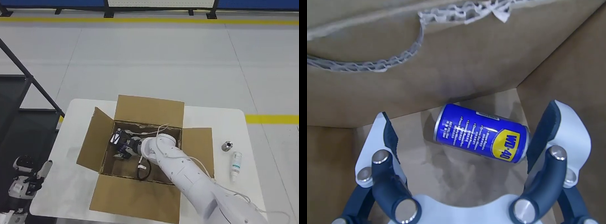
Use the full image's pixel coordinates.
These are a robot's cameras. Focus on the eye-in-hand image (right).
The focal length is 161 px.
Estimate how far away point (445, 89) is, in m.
0.148
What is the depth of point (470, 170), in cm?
19.3
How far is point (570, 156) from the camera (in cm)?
7.8
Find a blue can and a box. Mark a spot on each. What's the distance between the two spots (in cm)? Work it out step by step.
Blue can: at (480, 138), depth ≈ 15.7 cm
Box: at (464, 20), depth ≈ 6.9 cm
Difference across the image ≈ 7.6 cm
Depth difference = 15.7 - 6.9 = 8.8 cm
Distance = √(difference across the image² + depth difference²) = √(7.6² + 8.8²) = 11.6 cm
